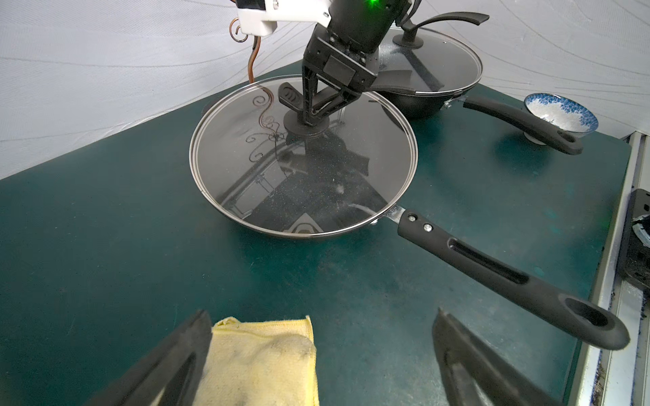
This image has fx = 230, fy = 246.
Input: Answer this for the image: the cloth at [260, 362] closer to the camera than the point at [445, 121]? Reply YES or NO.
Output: YES.
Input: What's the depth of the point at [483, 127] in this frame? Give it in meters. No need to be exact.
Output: ~0.49 meters.
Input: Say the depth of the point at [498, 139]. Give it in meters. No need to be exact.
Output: ~0.46 meters.
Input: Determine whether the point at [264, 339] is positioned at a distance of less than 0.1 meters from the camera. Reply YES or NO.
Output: NO.
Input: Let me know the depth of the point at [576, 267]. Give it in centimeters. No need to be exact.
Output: ~31 centimeters.
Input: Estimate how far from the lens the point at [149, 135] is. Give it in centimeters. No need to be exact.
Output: ~44 centimeters.
